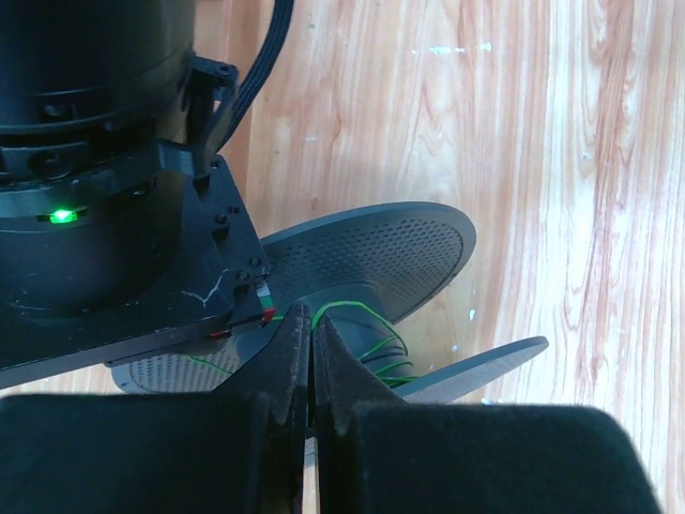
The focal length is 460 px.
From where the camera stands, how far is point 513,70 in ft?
1.078

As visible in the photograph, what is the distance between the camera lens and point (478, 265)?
0.326m

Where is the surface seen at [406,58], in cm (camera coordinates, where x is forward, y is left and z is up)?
(34.7, -4.7, 14.8)

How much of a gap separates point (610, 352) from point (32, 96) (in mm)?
335

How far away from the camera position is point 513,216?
323mm

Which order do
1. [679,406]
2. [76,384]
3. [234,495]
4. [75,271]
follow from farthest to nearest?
[76,384], [679,406], [75,271], [234,495]

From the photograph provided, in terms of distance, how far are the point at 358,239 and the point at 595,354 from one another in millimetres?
199

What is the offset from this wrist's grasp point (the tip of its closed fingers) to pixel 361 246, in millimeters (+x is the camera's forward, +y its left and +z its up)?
(63, -18, 25)

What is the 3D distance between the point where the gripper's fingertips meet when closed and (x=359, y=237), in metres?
0.066

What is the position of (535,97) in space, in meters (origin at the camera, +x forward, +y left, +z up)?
(0.324, -0.132, 0.109)

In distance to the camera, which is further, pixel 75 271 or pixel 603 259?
pixel 603 259

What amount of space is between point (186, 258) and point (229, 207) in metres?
0.026

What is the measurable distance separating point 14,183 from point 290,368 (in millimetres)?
58

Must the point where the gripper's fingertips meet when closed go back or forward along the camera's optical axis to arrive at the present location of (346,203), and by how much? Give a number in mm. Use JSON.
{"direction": "forward", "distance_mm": 202}

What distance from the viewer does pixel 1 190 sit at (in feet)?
0.225

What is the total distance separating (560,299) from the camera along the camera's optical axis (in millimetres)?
313

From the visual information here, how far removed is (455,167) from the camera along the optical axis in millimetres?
334

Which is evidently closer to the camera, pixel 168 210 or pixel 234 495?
pixel 234 495

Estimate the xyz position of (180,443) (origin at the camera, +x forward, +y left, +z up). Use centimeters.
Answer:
(3.1, 1.1, -1.3)

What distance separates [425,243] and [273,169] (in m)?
0.180

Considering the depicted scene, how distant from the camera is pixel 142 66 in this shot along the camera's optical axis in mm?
68

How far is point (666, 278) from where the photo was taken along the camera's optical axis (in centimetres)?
30.0

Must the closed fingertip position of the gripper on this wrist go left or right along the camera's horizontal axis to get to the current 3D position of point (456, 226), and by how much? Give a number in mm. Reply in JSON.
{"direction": "right", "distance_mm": 65}

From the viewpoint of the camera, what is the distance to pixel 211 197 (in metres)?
0.143

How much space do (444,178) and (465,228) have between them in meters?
0.110

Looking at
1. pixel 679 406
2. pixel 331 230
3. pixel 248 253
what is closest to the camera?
pixel 248 253
